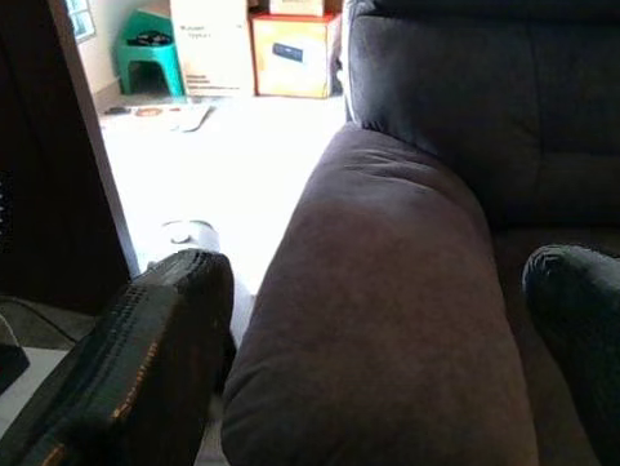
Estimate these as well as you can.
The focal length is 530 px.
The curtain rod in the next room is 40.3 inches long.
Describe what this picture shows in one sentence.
A dark sofa with a wide padded armrest fills the right side of the view, with two dark gripper fingers in the foreground and a bright floor, a green plastic stool and some boxes in the background.

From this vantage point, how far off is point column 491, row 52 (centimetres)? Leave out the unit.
74.3

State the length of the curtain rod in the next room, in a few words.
40.3 inches

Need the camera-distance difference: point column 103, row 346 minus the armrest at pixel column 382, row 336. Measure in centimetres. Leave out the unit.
-35.7

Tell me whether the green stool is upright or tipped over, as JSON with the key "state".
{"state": "upright"}

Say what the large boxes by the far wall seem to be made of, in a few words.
Cardboard

